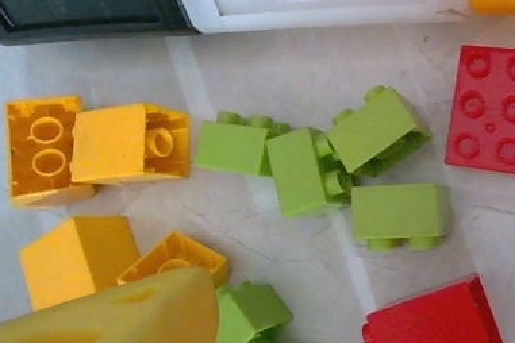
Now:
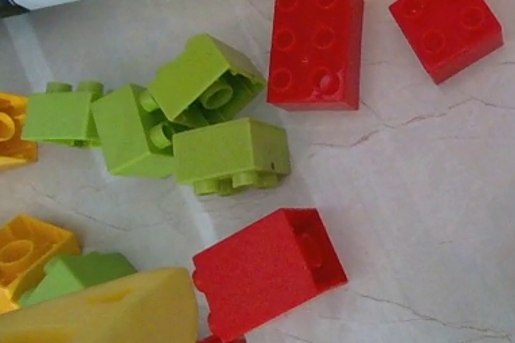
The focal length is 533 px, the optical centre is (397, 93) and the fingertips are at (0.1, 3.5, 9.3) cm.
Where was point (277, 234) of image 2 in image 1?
[459, 308]
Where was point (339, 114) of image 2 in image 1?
[509, 179]
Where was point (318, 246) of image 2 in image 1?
[485, 318]
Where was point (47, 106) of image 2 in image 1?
[221, 136]
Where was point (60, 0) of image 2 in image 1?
[236, 28]
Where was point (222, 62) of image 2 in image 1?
[408, 121]
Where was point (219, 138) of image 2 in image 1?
[403, 199]
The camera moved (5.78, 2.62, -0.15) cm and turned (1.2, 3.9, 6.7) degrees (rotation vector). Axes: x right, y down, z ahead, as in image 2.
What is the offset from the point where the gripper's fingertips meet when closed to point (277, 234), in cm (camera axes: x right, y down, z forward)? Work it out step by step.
Same point in image 1: (459, 308)
Lens distortion: small
Corrected for the turn = (459, 308) rotated by (-1.2, -3.9, -6.7) degrees = (448, 313)
Shift in x = 448 - 277 = 171 px
Pixels from centre = 448 - 397 = 51 px
Depth = (focal length * move right - pixels from centre * move ahead) / shift = (533 * 5.78 - 51 * (-0.15)) / 171 = (3080.74 - (-7.65)) / 171 = 3088.39 / 171 = 18.1 cm
Right of the camera = (x - centre x) * depth / focal length = (277 - 397) * 18.1 / 533 = -4.1 cm
Down from the camera = (y - centre y) * depth / focal length = (234 - 93) * 18.1 / 533 = 4.8 cm
From the fingertips = (right, down, depth) - fingertips = (-4.1, 4.8, 18.1) - (0.1, 3.5, 9.3) = (-4.2, 1.3, 8.8) cm
Would closing now pinch that exact spot? no
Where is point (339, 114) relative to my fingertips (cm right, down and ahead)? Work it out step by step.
Same point in image 1: (509, 179)
Lens distortion: small
Corrected for the turn = (509, 179) rotated by (-1.2, -3.9, -6.7) degrees = (482, 178)
Shift in x = 482 - 339 = 143 px
Pixels from centre = 482 - 397 = 85 px
Depth = (focal length * move right - pixels from centre * move ahead) / shift = (533 * 5.78 - 85 * (-0.15)) / 143 = (3080.74 - (-12.75)) / 143 = 3093.49 / 143 = 21.6 cm
Right of the camera = (x - centre x) * depth / focal length = (339 - 397) * 21.6 / 533 = -2.4 cm
Down from the camera = (y - centre y) * depth / focal length = (114 - 93) * 21.6 / 533 = 0.9 cm
From the fingertips = (right, down, depth) - fingertips = (-2.4, 0.9, 21.6) - (0.1, 3.5, 9.3) = (-2.5, -2.6, 12.3) cm
Would closing now pinch that exact spot? no
